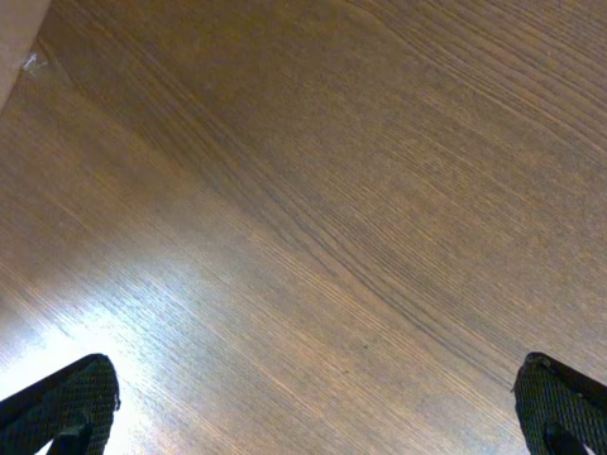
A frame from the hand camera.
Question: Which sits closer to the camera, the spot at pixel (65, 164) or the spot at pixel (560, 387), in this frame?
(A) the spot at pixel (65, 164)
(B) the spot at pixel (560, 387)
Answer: B

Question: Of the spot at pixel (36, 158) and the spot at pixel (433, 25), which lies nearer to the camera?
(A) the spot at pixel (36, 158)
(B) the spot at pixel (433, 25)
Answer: B

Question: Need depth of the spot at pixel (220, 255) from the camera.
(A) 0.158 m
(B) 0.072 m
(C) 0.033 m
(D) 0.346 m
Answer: D

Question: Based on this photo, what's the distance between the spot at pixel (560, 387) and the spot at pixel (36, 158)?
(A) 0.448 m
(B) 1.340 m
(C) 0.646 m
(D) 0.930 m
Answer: A

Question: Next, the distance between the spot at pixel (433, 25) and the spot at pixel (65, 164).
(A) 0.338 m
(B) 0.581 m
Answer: A

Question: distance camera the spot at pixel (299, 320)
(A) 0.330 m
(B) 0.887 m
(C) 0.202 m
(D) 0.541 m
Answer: A

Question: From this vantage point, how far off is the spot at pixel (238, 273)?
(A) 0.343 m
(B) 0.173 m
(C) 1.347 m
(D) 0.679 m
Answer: A

